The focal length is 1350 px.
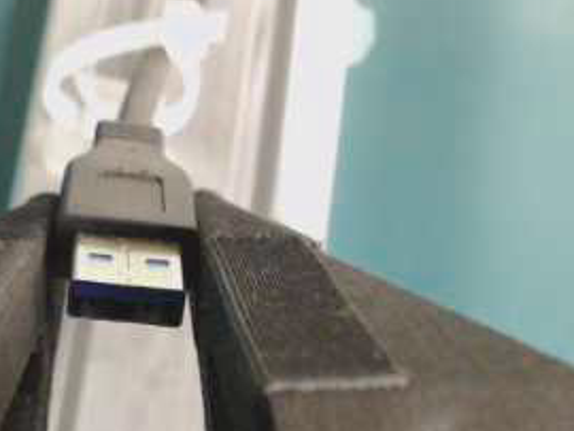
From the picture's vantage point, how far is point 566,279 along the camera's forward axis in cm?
28.9

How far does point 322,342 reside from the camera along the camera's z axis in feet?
0.320

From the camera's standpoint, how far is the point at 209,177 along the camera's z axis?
0.859ft

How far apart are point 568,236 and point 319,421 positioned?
21.6 centimetres

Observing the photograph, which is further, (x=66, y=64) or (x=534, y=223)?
(x=534, y=223)

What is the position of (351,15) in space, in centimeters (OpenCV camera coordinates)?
(1.4, -4.4, 30.1)

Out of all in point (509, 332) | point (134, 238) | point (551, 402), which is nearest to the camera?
point (551, 402)

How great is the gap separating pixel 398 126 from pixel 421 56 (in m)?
0.018

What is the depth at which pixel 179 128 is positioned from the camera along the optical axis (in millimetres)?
264

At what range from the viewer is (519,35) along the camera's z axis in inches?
12.09

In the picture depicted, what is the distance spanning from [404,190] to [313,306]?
7.25 inches

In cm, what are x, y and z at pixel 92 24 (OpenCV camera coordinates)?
(-3.8, -3.8, 26.6)

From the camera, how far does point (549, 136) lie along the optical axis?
0.983 ft

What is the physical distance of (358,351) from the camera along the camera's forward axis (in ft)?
0.314

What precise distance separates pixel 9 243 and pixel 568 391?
0.194 feet

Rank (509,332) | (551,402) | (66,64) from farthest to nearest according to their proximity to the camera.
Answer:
(509,332) → (66,64) → (551,402)

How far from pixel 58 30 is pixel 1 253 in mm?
147

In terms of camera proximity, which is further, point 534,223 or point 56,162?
point 534,223

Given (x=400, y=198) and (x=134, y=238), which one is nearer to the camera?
(x=134, y=238)

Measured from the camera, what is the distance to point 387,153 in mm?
291

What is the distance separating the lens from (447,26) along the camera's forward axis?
0.304 meters

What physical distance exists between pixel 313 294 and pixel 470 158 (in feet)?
0.619

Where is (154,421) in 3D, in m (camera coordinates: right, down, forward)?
(-0.024, 0.037, 0.242)
